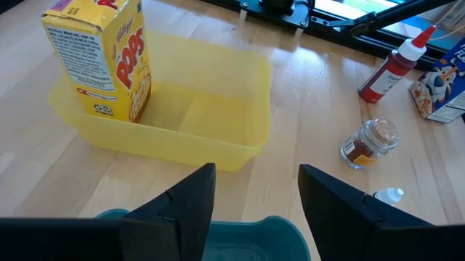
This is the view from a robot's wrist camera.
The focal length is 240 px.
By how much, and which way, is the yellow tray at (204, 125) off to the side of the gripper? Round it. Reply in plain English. Looks like 2 inches to the left.
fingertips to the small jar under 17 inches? Yep
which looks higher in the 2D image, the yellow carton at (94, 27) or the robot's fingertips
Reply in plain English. The yellow carton at (94, 27) is higher in the 2D image.
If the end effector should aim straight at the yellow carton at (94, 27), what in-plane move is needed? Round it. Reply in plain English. Slide 4 inches to the left and 3 inches up.
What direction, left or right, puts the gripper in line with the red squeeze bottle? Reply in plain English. Should be right.
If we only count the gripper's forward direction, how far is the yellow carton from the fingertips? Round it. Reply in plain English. Roughly 3 inches.
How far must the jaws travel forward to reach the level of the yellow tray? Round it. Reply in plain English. Around 7 inches to go.
